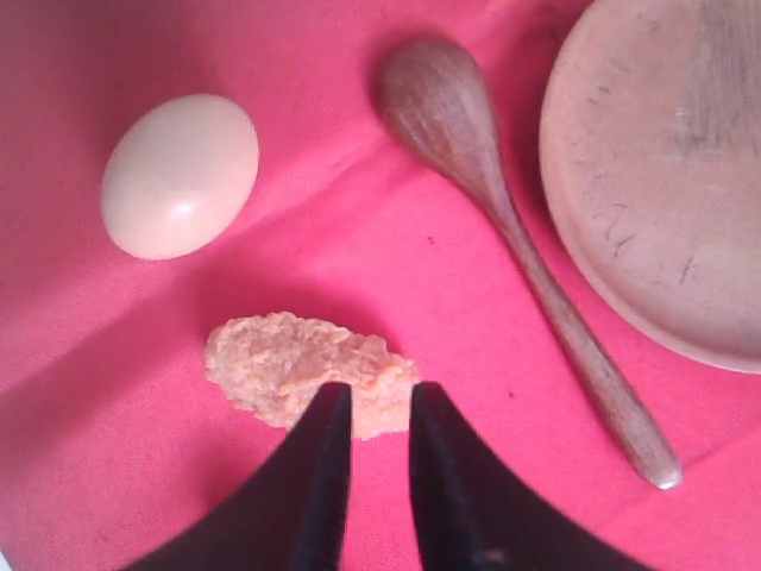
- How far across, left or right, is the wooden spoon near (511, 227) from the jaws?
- Right by 4.9 centimetres.
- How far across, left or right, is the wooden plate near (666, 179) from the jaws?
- Right by 10.3 centimetres.
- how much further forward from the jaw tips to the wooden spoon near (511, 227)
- 9.6 centimetres.
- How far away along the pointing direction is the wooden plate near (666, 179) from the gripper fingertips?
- 10.1 centimetres.
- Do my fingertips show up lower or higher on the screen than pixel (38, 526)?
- Higher.
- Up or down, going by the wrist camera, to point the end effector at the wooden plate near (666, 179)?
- Up.
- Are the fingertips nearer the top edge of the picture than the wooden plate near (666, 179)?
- No.
